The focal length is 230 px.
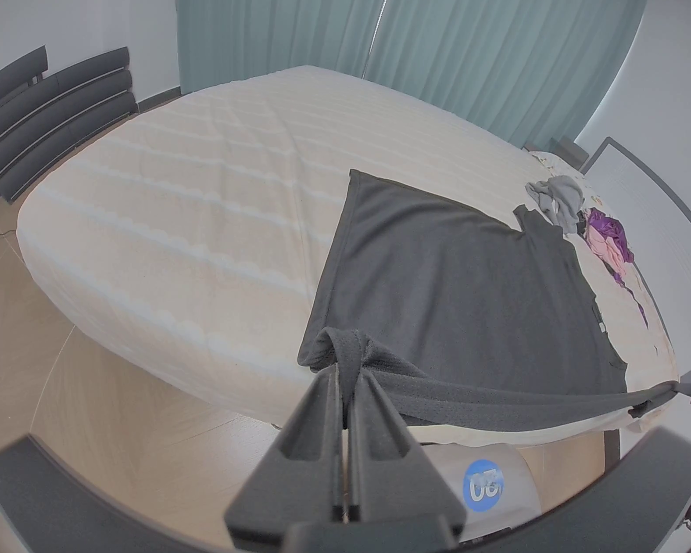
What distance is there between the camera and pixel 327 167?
1.145ft

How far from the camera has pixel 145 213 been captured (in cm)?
21.5

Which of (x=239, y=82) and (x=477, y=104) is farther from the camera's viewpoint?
(x=477, y=104)

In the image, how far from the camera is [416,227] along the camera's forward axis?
308 millimetres

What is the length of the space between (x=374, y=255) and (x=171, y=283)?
0.217 m

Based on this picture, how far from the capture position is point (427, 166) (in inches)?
17.70

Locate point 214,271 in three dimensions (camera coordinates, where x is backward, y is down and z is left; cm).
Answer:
(-20.6, -0.3, 13.0)

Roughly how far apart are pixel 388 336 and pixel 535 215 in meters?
0.532

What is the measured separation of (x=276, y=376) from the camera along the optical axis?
7.10 inches

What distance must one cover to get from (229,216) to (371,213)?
183mm

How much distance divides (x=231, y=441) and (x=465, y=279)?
1.926ft

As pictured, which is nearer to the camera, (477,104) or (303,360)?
(303,360)

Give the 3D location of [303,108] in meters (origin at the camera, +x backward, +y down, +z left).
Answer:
(-0.489, -0.430, 0.109)

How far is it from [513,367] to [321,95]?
839mm

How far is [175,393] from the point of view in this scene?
1.482ft

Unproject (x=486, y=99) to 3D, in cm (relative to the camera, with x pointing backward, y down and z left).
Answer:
(-113.1, -120.0, -98.7)

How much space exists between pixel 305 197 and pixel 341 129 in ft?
0.921

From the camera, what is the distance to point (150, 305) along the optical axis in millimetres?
173

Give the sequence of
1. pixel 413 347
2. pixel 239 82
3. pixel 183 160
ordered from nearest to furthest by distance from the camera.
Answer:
pixel 413 347 → pixel 183 160 → pixel 239 82

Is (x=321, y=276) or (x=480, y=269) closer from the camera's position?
(x=321, y=276)

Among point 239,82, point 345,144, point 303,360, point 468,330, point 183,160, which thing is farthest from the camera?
point 239,82

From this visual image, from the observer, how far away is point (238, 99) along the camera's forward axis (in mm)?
453

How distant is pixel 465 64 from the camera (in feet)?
3.239
